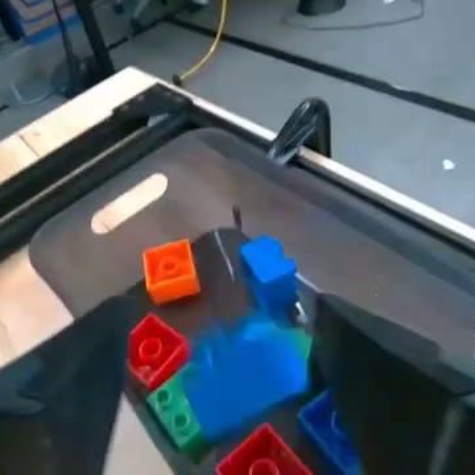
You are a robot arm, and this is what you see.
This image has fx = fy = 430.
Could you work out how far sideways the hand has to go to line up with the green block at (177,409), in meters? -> 0.015 m to the left
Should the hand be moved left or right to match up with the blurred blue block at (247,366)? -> right
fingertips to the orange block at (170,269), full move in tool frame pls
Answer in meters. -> 0.021 m to the left; 0.059 m down; 0.154 m forward
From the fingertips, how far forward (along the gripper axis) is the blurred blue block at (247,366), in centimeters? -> 8.0 cm
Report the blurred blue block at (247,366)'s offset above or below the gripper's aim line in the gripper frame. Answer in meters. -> 0.077 m down
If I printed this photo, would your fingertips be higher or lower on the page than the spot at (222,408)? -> higher
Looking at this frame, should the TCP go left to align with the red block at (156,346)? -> yes
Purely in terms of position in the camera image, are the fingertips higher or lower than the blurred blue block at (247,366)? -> higher
